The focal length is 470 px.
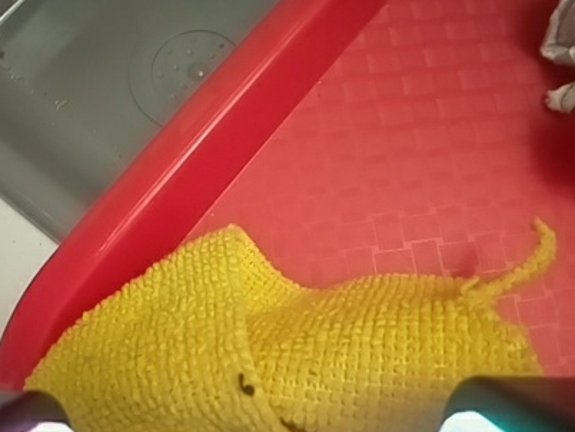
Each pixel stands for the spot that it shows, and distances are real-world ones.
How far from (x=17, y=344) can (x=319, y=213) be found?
0.079m

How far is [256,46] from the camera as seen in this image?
0.119 meters

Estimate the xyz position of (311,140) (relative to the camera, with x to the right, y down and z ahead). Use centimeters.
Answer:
(0.6, -2.1, 13.2)

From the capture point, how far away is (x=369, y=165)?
132 millimetres

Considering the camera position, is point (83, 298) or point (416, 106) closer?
point (83, 298)

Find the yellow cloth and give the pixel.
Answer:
(275, 389)

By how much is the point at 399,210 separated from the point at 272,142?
0.039 meters

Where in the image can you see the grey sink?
(46, 35)

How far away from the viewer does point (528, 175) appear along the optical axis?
0.133 m

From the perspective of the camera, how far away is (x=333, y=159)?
0.431ft

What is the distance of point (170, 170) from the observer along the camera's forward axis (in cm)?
10.8

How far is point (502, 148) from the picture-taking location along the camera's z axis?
0.135m

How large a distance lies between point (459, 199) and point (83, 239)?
9.6 centimetres

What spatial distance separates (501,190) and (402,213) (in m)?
0.028

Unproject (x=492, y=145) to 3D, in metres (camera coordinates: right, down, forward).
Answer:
(0.056, -0.019, 0.135)

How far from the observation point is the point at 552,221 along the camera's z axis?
0.130 meters

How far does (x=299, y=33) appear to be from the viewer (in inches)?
4.78
